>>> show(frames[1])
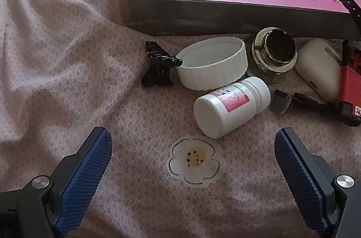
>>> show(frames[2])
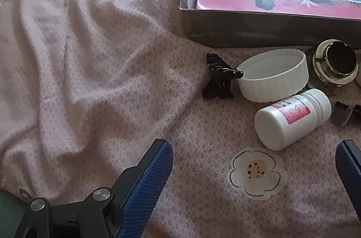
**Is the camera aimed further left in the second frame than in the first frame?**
yes

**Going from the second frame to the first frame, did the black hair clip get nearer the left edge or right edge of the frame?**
left edge

